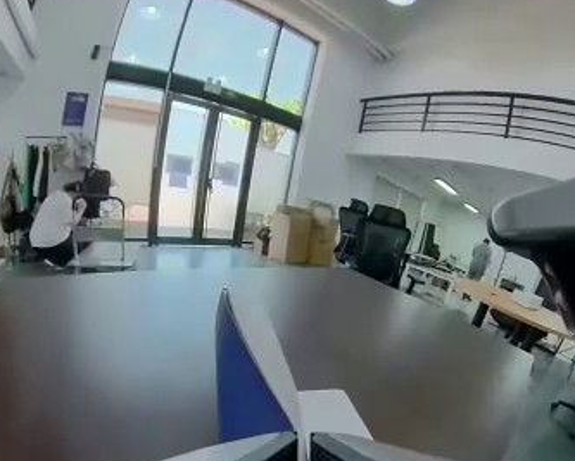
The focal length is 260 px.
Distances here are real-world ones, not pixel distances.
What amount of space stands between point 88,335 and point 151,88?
4599mm

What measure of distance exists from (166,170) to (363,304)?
4347 mm

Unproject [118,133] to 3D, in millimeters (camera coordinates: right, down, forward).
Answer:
(-2507, -1569, 3680)

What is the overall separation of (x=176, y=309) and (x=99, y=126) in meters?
4.284

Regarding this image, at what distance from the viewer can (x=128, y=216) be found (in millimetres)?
3961

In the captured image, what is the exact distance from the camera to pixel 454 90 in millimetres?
4357

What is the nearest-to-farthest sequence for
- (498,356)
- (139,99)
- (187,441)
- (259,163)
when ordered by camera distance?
(187,441)
(498,356)
(139,99)
(259,163)

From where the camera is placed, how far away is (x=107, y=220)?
3476mm

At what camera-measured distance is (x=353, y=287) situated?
886 millimetres

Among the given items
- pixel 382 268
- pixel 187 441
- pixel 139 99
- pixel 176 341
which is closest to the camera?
pixel 187 441

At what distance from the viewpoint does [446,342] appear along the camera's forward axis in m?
0.549

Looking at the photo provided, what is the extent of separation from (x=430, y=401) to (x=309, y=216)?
15.166 feet

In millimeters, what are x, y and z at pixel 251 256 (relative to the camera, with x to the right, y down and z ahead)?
(-653, 449, 4676)

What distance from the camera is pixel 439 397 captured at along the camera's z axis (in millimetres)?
326

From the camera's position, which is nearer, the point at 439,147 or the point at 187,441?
the point at 187,441

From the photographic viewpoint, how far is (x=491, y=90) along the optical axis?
12.484 ft

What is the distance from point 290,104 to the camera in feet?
17.717

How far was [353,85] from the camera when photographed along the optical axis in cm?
580.8

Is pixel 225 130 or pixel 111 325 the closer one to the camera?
pixel 111 325

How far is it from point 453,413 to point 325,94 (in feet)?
20.057

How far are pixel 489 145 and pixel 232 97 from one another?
437.3 cm

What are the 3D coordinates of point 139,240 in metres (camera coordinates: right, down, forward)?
(-2.459, 0.073, 4.113)

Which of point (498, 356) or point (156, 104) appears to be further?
point (156, 104)
